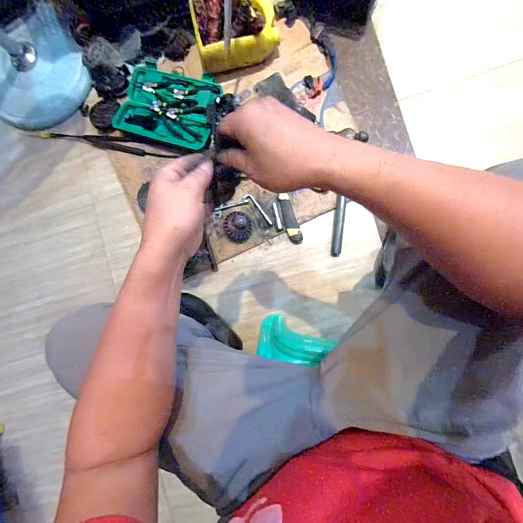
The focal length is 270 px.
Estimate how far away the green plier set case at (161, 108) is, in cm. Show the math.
Edges: (114, 115), (208, 141)
Actual size across the view ≈ 29.0 cm
Apparent size = √((208 − 114)² + (141 − 115)²) = 98 px
Distance from the camera = focal length × actual size ÷ apparent size = 270 × 29.0 ÷ 98 = 79.9 cm
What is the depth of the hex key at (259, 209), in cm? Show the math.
Edges: (243, 196), (273, 224)
Actual size across the view ≈ 11.9 cm
Apparent size = √((273 − 243)² + (224 − 196)²) = 41 px
Distance from the camera = focal length × actual size ÷ apparent size = 270 × 11.9 ÷ 41 = 78.4 cm
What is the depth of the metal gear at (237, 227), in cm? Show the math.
Edges: (238, 210), (238, 244)
Actual size across the view ≈ 9.3 cm
Apparent size = 244 − 210 = 34 px
Distance from the camera = focal length × actual size ÷ apparent size = 270 × 9.3 ÷ 34 = 73.9 cm
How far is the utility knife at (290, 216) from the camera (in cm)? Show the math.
Edges: (280, 193), (298, 244)
Actual size across the view ≈ 15.1 cm
Apparent size = √((298 − 280)² + (244 − 193)²) = 54 px
Distance from the camera = focal length × actual size ÷ apparent size = 270 × 15.1 ÷ 54 = 75.5 cm
